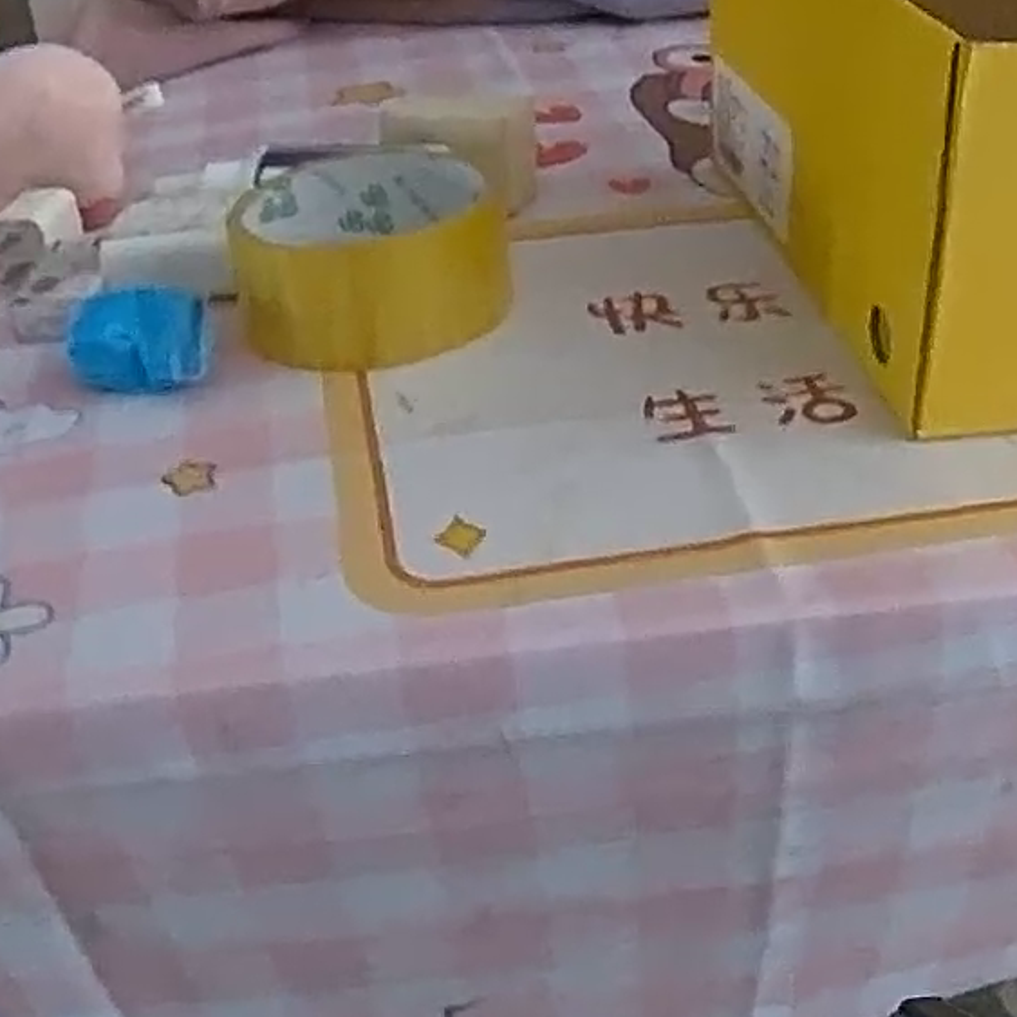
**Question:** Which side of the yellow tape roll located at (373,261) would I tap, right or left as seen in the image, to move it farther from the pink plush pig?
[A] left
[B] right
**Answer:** A

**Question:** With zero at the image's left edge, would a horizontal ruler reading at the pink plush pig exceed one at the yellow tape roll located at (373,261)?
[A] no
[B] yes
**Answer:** A

